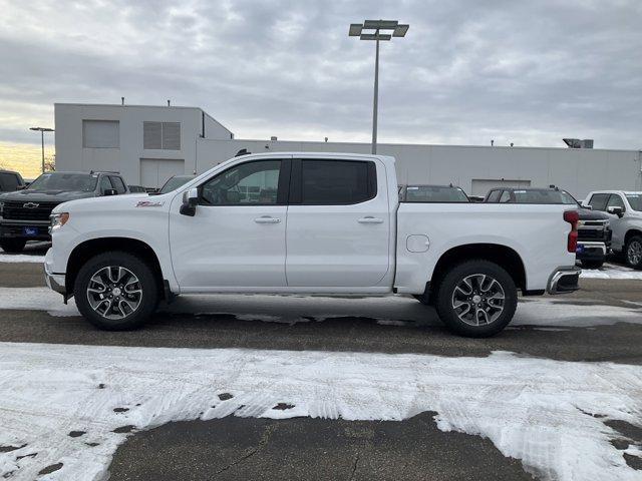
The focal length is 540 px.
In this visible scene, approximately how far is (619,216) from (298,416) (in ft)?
40.0

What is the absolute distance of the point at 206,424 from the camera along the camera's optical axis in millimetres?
3770

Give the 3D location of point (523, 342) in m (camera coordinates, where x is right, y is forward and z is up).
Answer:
(2.22, 5.93, -1.12)

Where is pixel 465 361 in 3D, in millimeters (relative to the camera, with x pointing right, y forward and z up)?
(1391, 5180, -1160)

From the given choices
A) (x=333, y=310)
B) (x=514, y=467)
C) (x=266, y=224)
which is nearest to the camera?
(x=514, y=467)

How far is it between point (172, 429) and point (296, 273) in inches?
95.6

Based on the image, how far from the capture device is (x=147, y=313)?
19.3ft

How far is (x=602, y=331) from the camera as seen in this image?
6484mm

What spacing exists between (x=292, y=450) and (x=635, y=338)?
4687 mm

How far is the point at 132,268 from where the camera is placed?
5785 mm

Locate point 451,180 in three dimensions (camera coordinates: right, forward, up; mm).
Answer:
(8691, 35844, 3963)

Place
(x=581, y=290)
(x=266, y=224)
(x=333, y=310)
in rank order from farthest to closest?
(x=581, y=290), (x=333, y=310), (x=266, y=224)

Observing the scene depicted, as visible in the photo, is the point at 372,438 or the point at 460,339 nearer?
the point at 372,438

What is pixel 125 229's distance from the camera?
18.9ft

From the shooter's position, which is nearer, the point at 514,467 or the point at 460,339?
the point at 514,467

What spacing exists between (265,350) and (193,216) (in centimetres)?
161

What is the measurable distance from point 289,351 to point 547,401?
2385mm

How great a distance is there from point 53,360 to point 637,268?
12.7 m

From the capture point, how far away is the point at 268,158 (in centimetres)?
598

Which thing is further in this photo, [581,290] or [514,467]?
[581,290]

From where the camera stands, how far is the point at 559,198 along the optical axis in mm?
13367

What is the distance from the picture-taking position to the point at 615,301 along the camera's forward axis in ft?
28.0

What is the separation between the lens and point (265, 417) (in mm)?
3885
